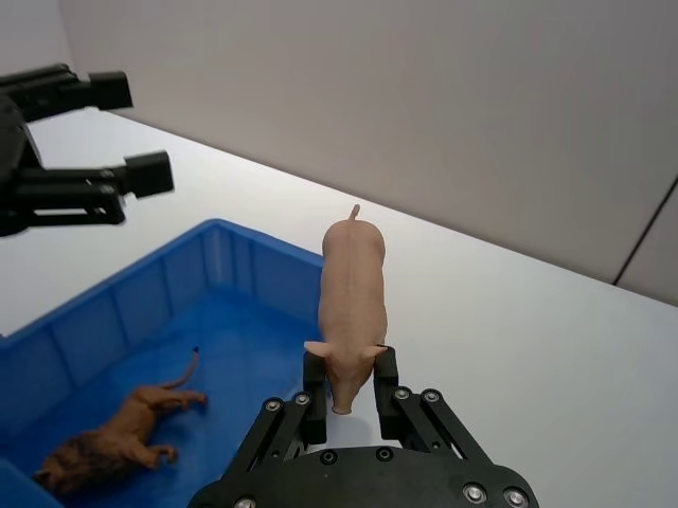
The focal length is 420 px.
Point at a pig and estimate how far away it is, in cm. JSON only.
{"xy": [352, 287], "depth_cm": 17.5}
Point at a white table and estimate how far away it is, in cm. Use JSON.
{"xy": [509, 319], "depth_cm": 42.6}
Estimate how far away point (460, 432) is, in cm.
13.2
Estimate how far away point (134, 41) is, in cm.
71.3
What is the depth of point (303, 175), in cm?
66.2
